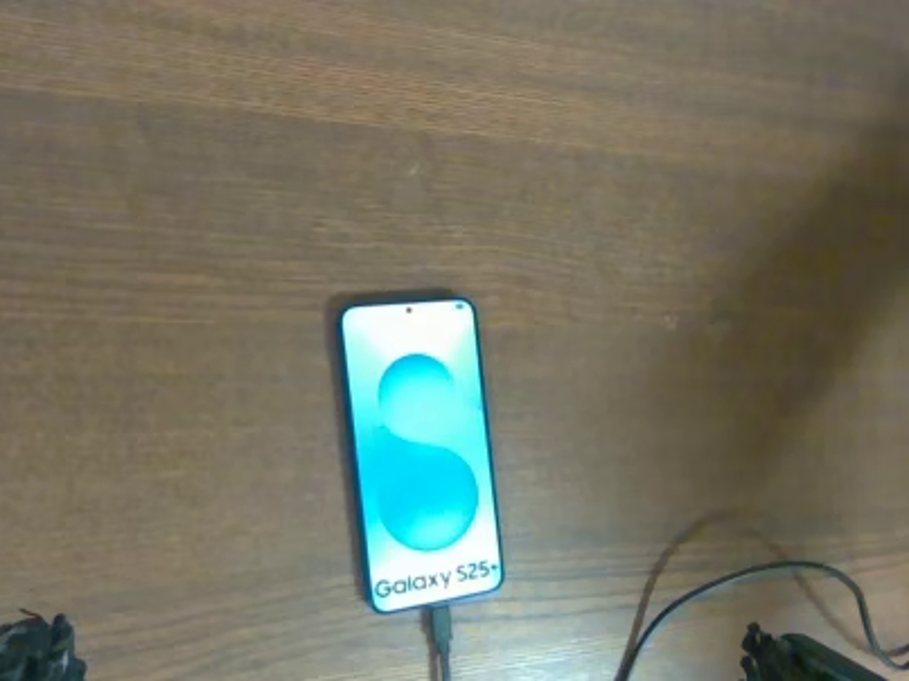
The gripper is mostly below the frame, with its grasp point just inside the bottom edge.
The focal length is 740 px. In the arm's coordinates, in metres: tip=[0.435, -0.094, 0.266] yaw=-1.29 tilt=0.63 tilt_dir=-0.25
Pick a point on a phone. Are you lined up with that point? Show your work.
Phone: at (413, 379)
Going straight down, the gripper lands at: (224, 515)
Offset right in the image ≈ 0.091 m
Offset up in the image ≈ 0.071 m
Image right, in the arm's axes = (cos(yaw), sin(yaw)) = (cos(-1.29), sin(-1.29)) = (0.277, -0.961)
Image up, in the arm's axes = (-sin(yaw), cos(yaw)) = (0.961, 0.277)
Move = offset right × image right + offset up × image up = 0.091 × (0.277, -0.961) + 0.071 × (0.961, 0.277) = (0.093, -0.068) m
New position = tip + move = (0.435, -0.094) + (0.093, -0.068) = (0.528, -0.162) m
Distance to move = √(0.093² + (-0.068)²) = 0.115 m
Lined up (within 0.02 m)? 0.115 ≥ 0.02, so no
